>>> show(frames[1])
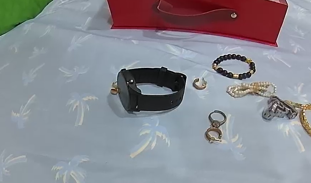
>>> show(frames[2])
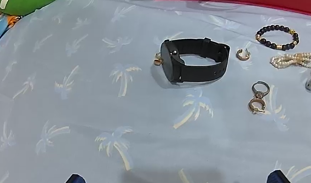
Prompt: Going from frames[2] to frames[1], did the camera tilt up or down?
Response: Up

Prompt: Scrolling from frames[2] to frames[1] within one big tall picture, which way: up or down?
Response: Up

